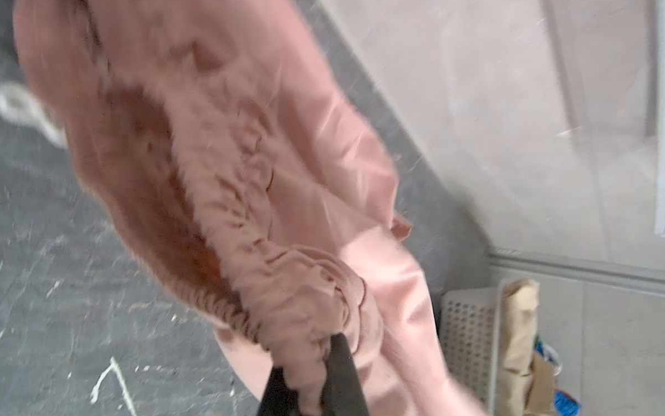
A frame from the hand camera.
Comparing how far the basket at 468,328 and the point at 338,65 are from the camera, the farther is the basket at 468,328.
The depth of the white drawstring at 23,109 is 20.5 cm.
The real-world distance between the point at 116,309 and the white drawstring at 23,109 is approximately 13.4 cm.
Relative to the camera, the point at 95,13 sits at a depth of 20.9 cm.
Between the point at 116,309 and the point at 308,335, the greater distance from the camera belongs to the point at 116,309.
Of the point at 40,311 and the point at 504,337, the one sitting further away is the point at 504,337.
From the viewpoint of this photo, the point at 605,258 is 78.1 cm away.
